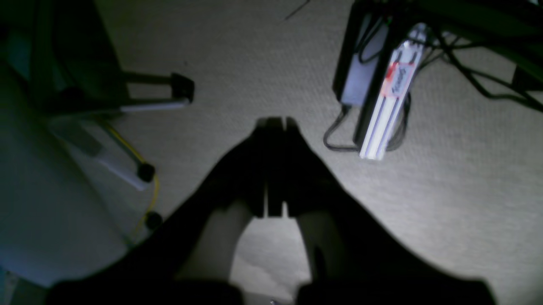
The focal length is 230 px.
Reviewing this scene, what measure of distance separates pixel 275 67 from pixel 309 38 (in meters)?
0.133

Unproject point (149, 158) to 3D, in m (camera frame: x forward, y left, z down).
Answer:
(1.050, 0.581, 0.016)

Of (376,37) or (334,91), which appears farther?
(334,91)

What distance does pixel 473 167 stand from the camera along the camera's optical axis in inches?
31.32

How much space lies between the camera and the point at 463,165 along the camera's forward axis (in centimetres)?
79.8

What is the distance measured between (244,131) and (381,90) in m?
0.511

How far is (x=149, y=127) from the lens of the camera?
0.953 meters

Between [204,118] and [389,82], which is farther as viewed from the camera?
[204,118]

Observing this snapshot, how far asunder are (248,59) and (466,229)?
1112 millimetres

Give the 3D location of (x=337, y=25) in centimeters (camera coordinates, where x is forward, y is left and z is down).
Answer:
(65.1, -17.3, -36.8)

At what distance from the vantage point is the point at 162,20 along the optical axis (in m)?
0.714

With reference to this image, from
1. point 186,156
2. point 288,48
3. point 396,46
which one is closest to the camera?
point 396,46

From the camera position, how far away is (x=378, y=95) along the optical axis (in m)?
0.585

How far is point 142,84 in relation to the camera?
847 mm

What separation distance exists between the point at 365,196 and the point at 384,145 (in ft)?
1.096

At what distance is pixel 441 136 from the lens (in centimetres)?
74.7

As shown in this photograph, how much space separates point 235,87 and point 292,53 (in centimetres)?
22.4

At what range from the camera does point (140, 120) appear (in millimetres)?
939

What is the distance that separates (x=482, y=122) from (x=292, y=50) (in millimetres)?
625

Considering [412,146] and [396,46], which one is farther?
[412,146]

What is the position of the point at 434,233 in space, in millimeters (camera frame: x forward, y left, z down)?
(1002, -693, 343)

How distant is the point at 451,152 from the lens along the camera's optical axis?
2.545ft

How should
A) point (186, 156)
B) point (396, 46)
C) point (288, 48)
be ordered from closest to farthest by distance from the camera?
point (396, 46)
point (288, 48)
point (186, 156)
